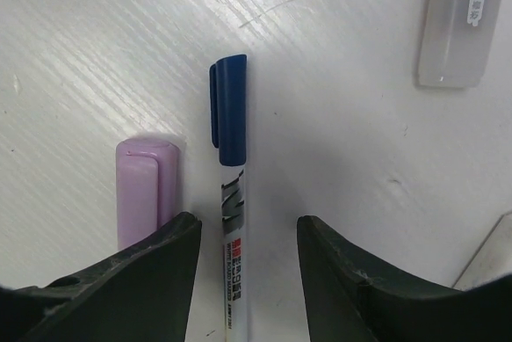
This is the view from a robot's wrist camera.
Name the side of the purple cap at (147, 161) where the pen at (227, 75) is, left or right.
Right.

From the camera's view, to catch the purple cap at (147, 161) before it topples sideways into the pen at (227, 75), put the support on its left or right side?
Right.

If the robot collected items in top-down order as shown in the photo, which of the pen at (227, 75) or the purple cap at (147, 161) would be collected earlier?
The pen.

